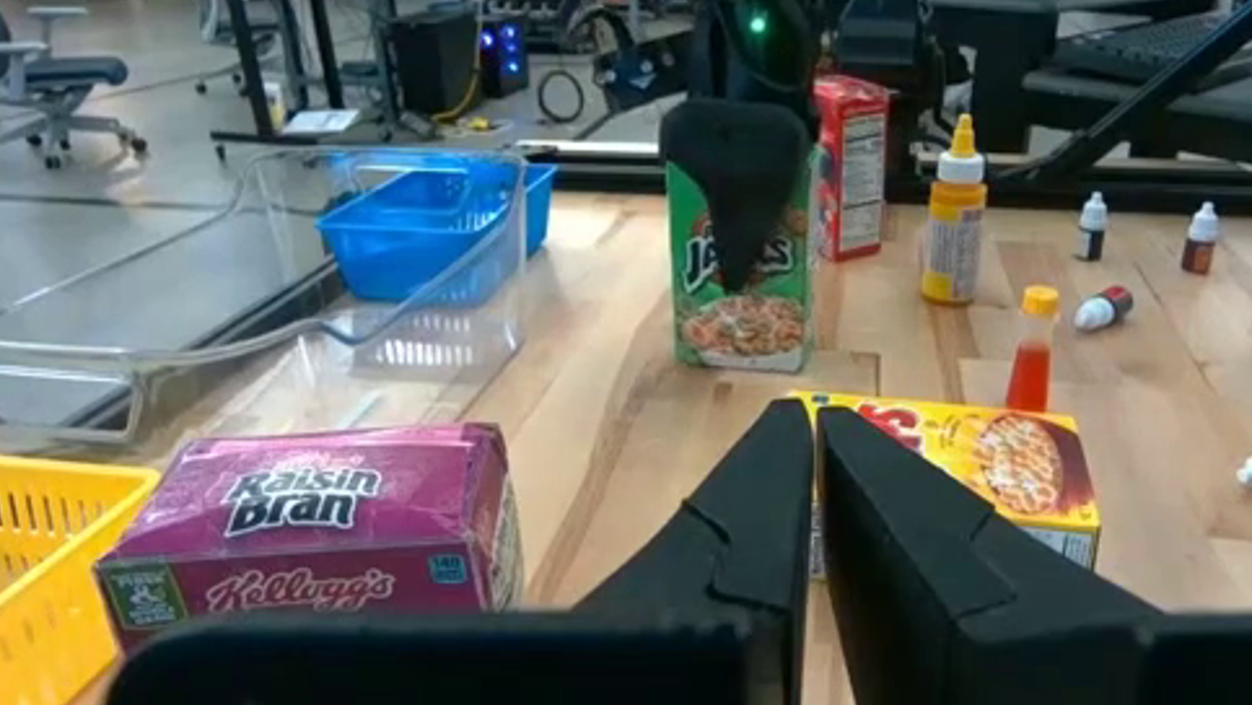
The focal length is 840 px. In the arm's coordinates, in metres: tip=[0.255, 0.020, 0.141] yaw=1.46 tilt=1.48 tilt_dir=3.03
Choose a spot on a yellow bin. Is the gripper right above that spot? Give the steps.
Yellow bin: pixel (11, 519)
Going straight down, the gripper lands: below the picture
Error right in the picture: about -0.301 m
Error up in the picture: about 0.166 m
Picture right, in the arm's axes = (cos(yaw), sin(yaw)) = (cos(1.46), sin(1.46)) = (0.111, 0.994)
Picture up, in the arm's axes = (-sin(yaw), cos(yaw)) = (-0.994, 0.111)
Move = error right * picture right + error up * picture up = -0.301 * (0.111, 0.994) + 0.166 * (-0.994, 0.111) = (-0.198, -0.281) m
Target = tip + move = (0.255, 0.020) + (-0.198, -0.281) = (0.057, -0.261) m
Length of the move = sqrt((-0.198)^2 + (-0.281)^2) = 0.344 m
Lined up (within 0.02 m)? 0.344 >= 0.02, so no
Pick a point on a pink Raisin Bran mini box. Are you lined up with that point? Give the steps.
Pink Raisin Bran mini box: pixel (346, 519)
Going straight down, the gripper lands: below the picture
Error right in the picture: about -0.095 m
Error up in the picture: about 0.048 m
Picture right, in the arm's axes = (cos(yaw), sin(yaw)) = (cos(1.46), sin(1.46)) = (0.111, 0.994)
Picture up, in the arm's axes = (-sin(yaw), cos(yaw)) = (-0.994, 0.111)
Move = error right * picture right + error up * picture up = -0.095 * (0.111, 0.994) + 0.048 * (-0.994, 0.111) = (-0.058, -0.089) m
Target = tip + move = (0.255, 0.020) + (-0.058, -0.089) = (0.197, -0.069) m
Length of the move = sqrt((-0.058)^2 + (-0.089)^2) = 0.106 m
Lined up (within 0.02 m)? 0.106 >= 0.02, so no
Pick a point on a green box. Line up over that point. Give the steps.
Green box: pixel (742, 333)
Going straight down, the gripper lands: below the picture
Error right in the picture: about -0.011 m
Error up in the picture: about 0.344 m
Picture right, in the arm's axes = (cos(yaw), sin(yaw)) = (cos(1.46), sin(1.46)) = (0.111, 0.994)
Picture up, in the arm's axes = (-sin(yaw), cos(yaw)) = (-0.994, 0.111)
Move = error right * picture right + error up * picture up = -0.011 * (0.111, 0.994) + 0.344 * (-0.994, 0.111) = (-0.343, 0.027) m
Target = tip + move = (0.255, 0.020) + (-0.343, 0.027) = (-0.088, 0.047) m
Length of the move = sqrt((-0.343)^2 + 0.027^2) = 0.344 m
Lined up before the move (within 0.02 m)? 0.344 >= 0.02, so no
